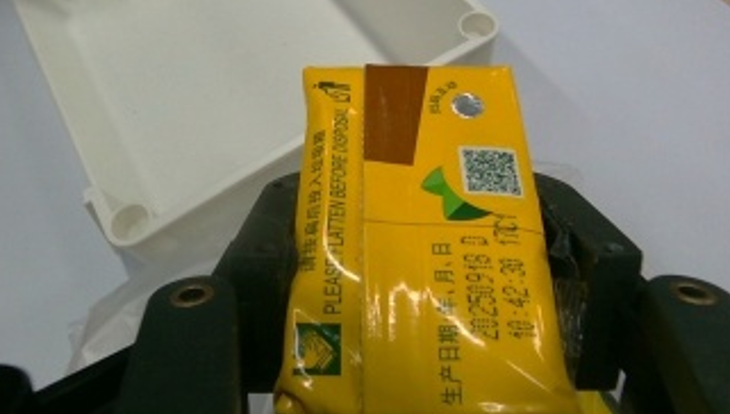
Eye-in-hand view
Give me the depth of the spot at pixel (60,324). roughly 269 mm
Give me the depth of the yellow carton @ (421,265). roughly 78 mm
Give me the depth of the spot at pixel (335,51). roughly 326 mm
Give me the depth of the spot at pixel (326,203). roughly 84 mm
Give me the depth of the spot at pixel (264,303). roughly 75 mm
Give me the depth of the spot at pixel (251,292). roughly 75 mm
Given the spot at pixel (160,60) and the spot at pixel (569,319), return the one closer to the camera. the spot at pixel (569,319)
